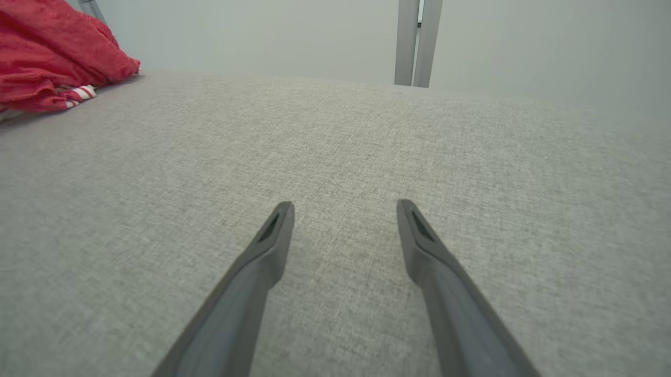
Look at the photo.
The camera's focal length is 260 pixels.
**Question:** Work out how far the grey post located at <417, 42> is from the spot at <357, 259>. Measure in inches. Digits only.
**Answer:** 20.8

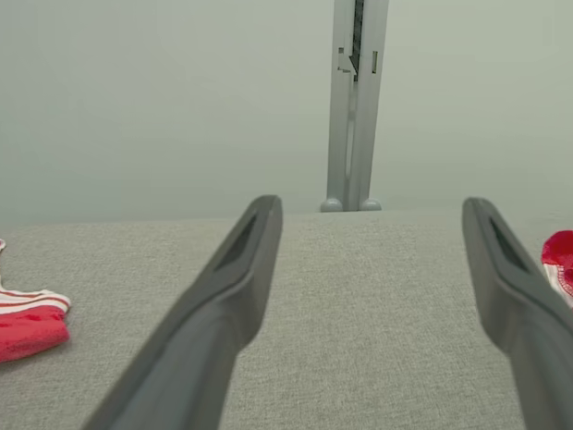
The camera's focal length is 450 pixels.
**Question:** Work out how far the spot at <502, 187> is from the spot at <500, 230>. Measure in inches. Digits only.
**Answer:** 31.7

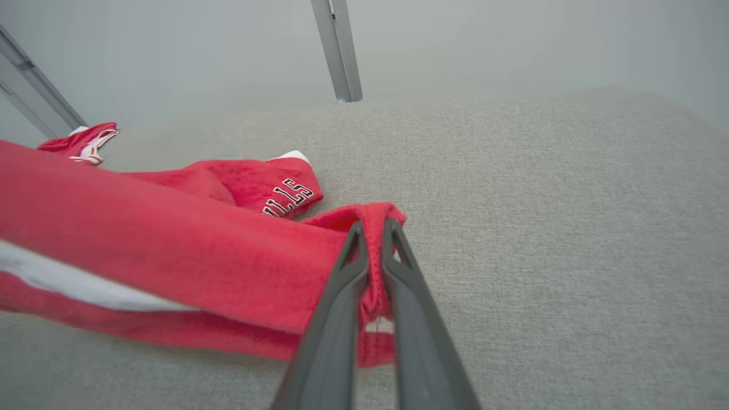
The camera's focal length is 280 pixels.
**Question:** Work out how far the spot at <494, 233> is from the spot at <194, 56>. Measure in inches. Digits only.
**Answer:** 34.1

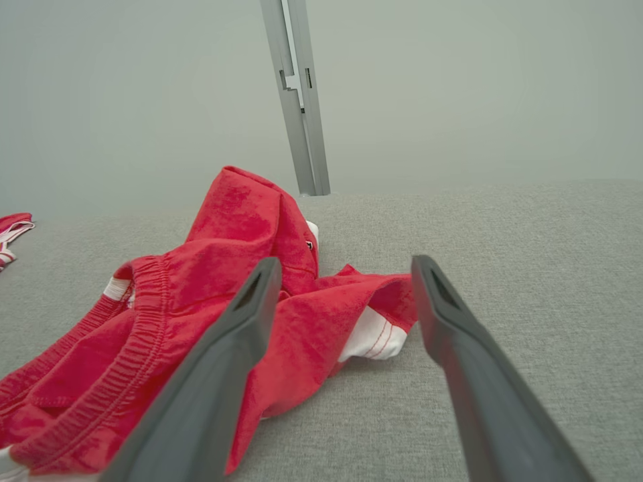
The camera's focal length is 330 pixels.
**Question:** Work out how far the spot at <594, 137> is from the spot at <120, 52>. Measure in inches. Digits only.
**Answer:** 37.7

